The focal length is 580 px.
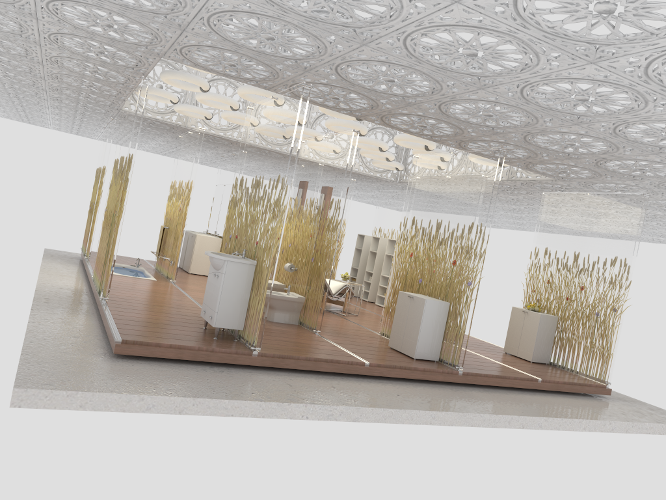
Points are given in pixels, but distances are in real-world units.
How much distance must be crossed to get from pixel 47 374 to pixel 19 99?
9.73 m

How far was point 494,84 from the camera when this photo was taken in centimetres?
502

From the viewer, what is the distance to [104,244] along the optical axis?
7277 mm

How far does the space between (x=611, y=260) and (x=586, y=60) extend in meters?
4.58

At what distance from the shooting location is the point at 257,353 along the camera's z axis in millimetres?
5521

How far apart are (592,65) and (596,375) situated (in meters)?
5.05

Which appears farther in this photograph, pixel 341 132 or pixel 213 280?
pixel 341 132

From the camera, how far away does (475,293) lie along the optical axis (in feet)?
21.8

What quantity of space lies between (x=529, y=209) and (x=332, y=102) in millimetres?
7863

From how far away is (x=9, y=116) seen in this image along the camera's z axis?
50.4ft

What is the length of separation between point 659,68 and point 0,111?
15194mm

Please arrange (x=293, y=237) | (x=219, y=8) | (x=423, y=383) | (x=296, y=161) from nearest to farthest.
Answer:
1. (x=219, y=8)
2. (x=296, y=161)
3. (x=423, y=383)
4. (x=293, y=237)

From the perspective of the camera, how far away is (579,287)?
8.33m

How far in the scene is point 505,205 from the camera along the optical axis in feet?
44.5

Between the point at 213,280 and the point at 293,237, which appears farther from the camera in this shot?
the point at 293,237

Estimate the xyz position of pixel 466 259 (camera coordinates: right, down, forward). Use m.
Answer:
(1.57, 0.11, 6.80)

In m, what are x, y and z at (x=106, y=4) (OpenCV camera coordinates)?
(-1.94, -2.10, 4.94)

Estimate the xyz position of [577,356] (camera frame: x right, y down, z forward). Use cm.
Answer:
(346, 150, 815)

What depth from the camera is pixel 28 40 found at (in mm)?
6732

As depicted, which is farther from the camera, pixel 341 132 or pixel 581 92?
pixel 341 132

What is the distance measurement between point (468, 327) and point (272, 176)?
112 inches

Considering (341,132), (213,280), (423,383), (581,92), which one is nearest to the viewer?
(581,92)

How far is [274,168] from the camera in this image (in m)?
5.79
